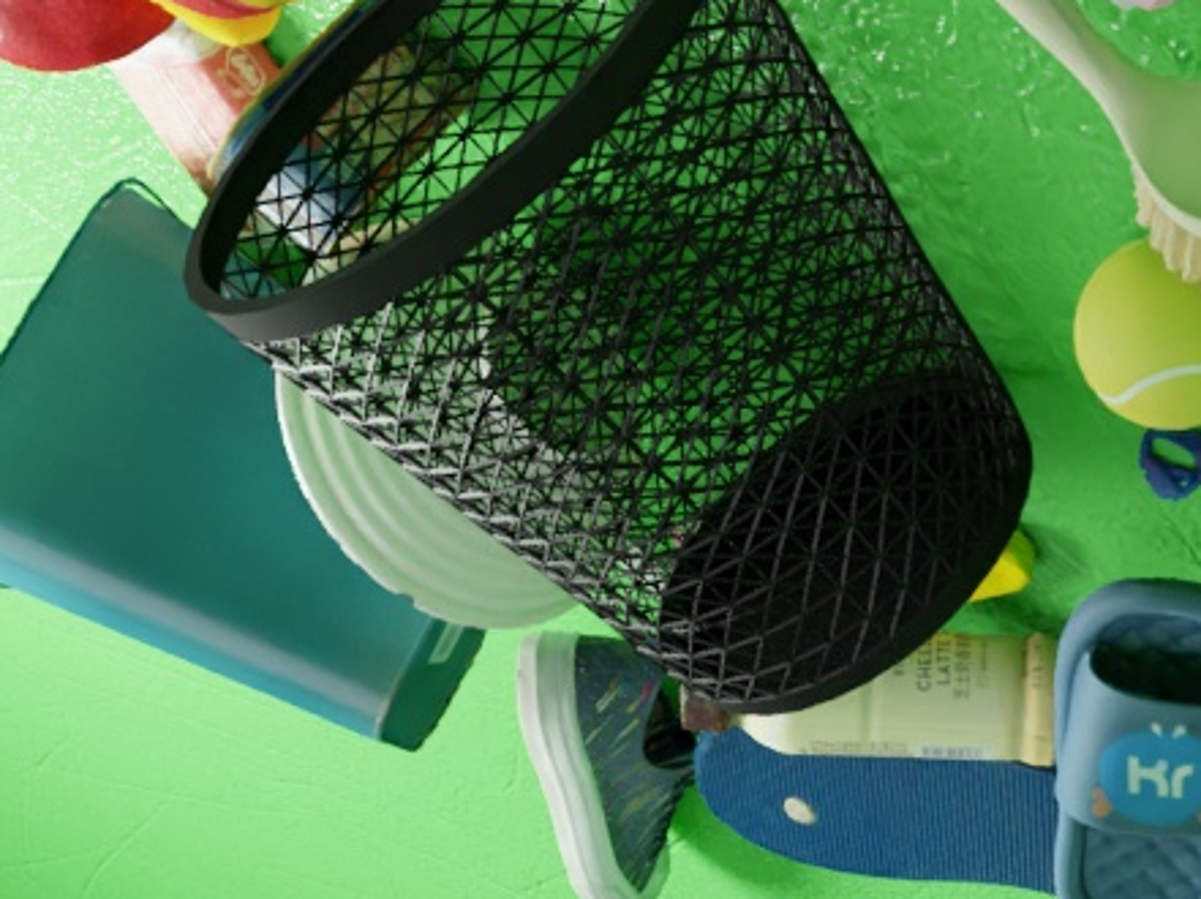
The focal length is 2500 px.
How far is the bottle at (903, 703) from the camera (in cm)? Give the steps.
Edges: (737, 722), (1054, 729)
True size ≈ 13.5 cm
Apparent size = √((1054 − 737)² + (729 − 722)²) = 317 px
Depth = focal length × true size ÷ apparent size = 2500 × 13.5 ÷ 317 = 106.5 cm
